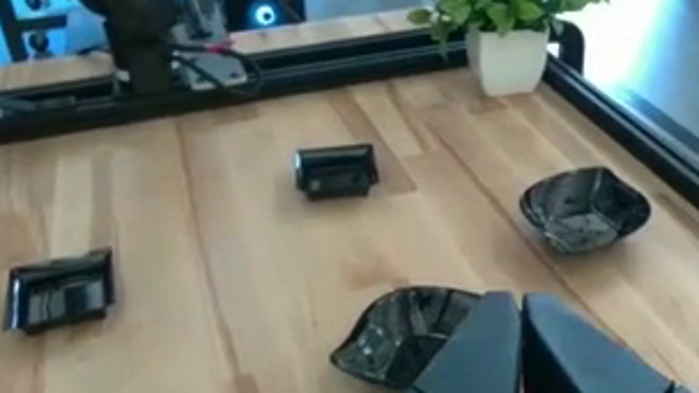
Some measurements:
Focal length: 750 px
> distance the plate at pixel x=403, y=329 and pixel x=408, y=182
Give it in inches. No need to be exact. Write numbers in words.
seven inches
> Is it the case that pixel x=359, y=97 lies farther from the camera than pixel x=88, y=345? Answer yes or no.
yes
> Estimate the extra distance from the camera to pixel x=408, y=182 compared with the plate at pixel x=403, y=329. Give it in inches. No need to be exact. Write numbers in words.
six inches
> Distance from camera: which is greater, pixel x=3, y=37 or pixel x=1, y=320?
pixel x=3, y=37
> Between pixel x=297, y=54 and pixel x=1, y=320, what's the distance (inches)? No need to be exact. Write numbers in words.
sixteen inches
